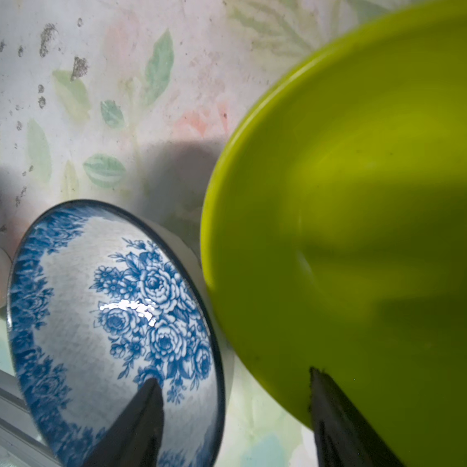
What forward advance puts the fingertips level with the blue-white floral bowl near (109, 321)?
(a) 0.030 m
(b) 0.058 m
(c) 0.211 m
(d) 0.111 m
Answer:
(b)
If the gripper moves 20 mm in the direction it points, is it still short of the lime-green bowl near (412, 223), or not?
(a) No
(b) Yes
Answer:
(b)
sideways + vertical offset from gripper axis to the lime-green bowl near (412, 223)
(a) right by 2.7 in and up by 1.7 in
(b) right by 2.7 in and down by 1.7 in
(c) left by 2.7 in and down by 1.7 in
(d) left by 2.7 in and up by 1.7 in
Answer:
(a)
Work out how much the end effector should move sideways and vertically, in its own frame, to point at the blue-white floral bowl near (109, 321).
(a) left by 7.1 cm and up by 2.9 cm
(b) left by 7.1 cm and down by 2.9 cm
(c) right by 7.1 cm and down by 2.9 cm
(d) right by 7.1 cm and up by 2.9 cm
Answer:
(b)
